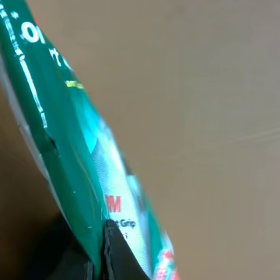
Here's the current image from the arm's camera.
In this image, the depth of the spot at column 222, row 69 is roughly 22.5 centimeters.
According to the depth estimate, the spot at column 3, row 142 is 21.4 centimeters from the camera.
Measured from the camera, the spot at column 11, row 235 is 19.4 centimeters away.
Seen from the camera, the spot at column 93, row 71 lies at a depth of 24.0 centimeters.
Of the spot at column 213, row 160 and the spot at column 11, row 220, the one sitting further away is the spot at column 213, row 160.
